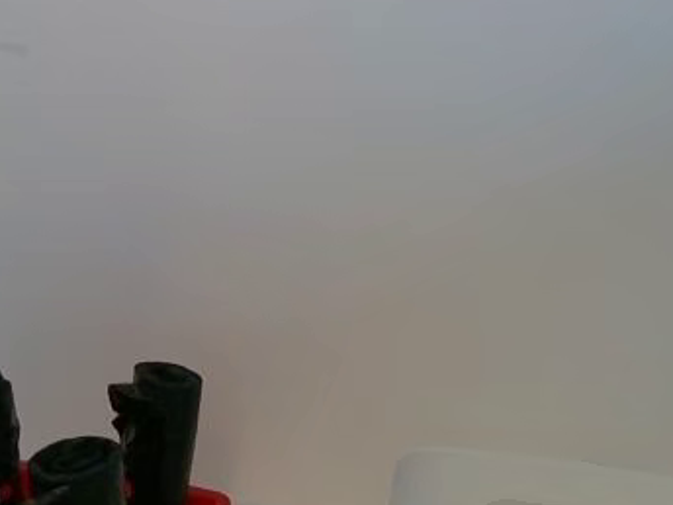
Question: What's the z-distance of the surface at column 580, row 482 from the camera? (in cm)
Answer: ~47.7 centimetres

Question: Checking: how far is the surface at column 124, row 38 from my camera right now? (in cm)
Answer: ~53.2 centimetres

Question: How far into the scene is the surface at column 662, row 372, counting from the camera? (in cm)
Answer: ~52.9 centimetres

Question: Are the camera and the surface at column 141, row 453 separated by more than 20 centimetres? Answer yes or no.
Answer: Yes

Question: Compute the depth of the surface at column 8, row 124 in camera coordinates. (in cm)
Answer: ~56.0 centimetres

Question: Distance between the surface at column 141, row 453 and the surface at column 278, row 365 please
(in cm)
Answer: ~15.8 centimetres

